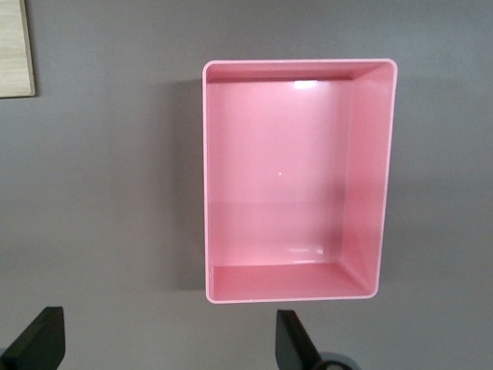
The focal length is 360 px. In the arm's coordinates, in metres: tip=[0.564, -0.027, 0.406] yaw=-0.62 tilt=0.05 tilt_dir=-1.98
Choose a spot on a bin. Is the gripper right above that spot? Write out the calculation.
Bin: at (297, 63)
Spot straight below the gripper: (184, 180)
Error right in the picture: about 0.145 m
Error up in the picture: about 0.159 m
Picture right, in the arm's axes = (cos(yaw), sin(yaw)) = (cos(-0.62), sin(-0.62)) = (0.814, -0.581)
Picture up, in the arm's axes = (-sin(yaw), cos(yaw)) = (0.581, 0.814)
Move = error right * picture right + error up * picture up = 0.145 * (0.814, -0.581) + 0.159 * (0.581, 0.814) = (0.210, 0.045) m
Target = tip + move = (0.564, -0.027) + (0.210, 0.045) = (0.774, 0.018) m
Distance to move = sqrt(0.210^2 + 0.045^2) = 0.215 m
Lined up (within 0.02 m)? 0.215 >= 0.02, so no
